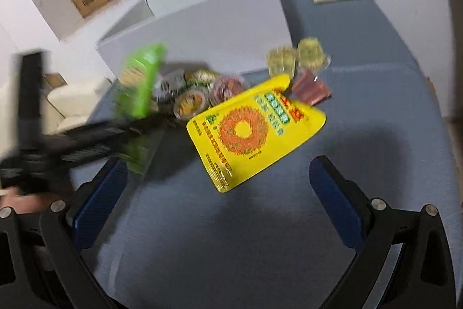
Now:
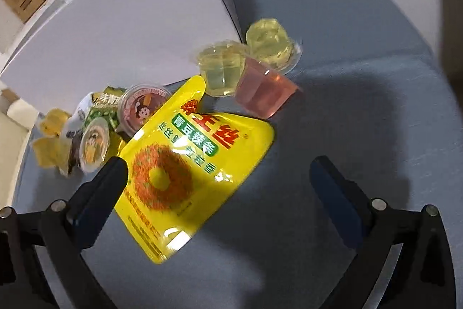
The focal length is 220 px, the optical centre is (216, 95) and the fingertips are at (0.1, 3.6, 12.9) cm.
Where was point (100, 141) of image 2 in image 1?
[199, 100]
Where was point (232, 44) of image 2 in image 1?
[289, 49]
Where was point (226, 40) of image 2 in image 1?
[285, 46]
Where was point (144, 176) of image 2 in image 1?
[230, 125]
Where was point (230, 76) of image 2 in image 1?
[286, 68]
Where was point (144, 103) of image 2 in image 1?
[228, 85]
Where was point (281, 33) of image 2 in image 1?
[319, 48]
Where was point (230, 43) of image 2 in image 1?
[287, 48]
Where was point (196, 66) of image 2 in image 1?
[262, 61]
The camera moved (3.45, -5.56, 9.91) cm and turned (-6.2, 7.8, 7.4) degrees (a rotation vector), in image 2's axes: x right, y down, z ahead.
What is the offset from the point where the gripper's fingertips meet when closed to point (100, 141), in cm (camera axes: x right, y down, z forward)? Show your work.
In image 1: (199, 100)
Lens distortion: too large to triangulate
Depth by eye ~ 15.9 cm
Right of the camera ~ -9.4 cm
Down from the camera ~ 3.7 cm
From the fingertips = (right, down, depth) - fingertips = (-9.4, 3.7, 15.9) - (0.1, 3.6, 12.9) = (-9.5, 0.1, 3.0) cm
Between the fingers? no
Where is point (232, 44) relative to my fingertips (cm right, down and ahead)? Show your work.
In image 1: (289, 49)
Lens distortion: too large to triangulate
Depth by eye ~ 16.1 cm
Right of the camera = (x - centre x) * depth / focal length = (232 - 216) * 16.1 / 220 = 1.2 cm
Down from the camera = (y - centre y) * depth / focal length = (44 - 95) * 16.1 / 220 = -3.7 cm
From the fingertips = (right, down, depth) - fingertips = (1.2, -3.7, 16.1) - (0.1, 3.6, 12.9) = (1.1, -7.3, 3.2) cm
Between the fingers? no
